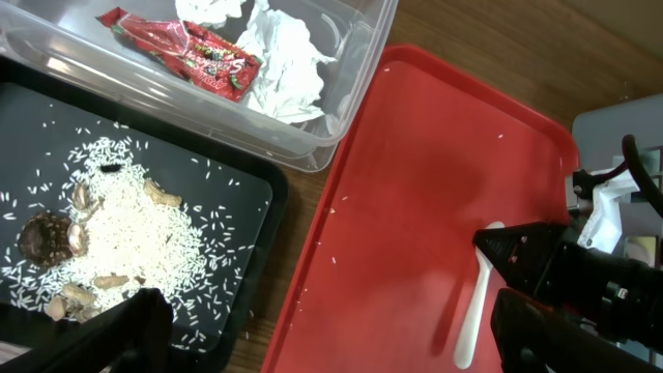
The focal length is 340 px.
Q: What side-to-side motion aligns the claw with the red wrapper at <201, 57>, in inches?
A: left by 4.6 inches
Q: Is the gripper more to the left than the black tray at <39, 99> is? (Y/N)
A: N
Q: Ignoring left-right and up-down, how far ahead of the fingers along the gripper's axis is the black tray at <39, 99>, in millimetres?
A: around 212 millimetres
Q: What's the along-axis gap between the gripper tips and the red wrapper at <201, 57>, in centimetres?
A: around 25.0 centimetres
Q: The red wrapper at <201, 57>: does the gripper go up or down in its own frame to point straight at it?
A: up
